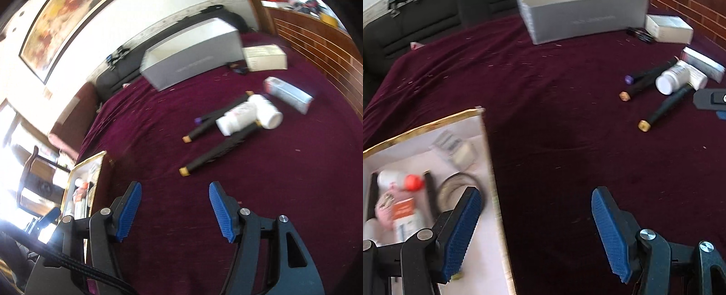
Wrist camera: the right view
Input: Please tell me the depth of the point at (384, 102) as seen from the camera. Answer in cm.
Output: Roughly 39.5 cm.
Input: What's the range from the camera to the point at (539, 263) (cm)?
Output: Roughly 19.0 cm from the viewpoint.
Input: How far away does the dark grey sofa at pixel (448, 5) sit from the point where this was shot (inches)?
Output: About 42.6 in from the camera.
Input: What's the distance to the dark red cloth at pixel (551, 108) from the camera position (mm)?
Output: The dark red cloth at pixel (551, 108) sits about 315 mm away.
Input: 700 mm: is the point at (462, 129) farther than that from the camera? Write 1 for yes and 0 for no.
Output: 0
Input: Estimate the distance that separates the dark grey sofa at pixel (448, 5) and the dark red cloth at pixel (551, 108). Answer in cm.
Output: Somewhere around 130.3 cm.
